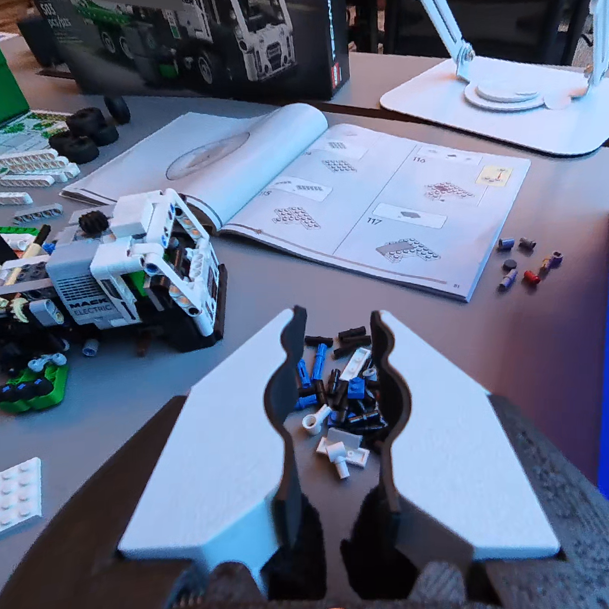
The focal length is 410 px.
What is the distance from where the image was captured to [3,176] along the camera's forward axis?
0.443m

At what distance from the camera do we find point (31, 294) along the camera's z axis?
0.233 metres

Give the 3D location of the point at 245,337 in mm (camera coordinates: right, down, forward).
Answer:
(-34, 23, 248)

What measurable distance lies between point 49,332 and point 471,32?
1.366 metres

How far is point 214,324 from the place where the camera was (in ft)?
0.808

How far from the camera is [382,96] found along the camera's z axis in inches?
18.40

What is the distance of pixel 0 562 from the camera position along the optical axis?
0.175 metres

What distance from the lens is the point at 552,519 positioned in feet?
0.194

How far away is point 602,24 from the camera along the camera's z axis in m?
0.320

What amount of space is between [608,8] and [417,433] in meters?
0.389

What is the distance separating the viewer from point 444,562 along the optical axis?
5.8 cm

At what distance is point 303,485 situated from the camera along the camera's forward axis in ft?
0.575

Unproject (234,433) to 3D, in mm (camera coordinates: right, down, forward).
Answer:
(-14, 28, 83)

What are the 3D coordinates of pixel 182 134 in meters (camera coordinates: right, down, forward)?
(-0.124, -0.170, 0.469)
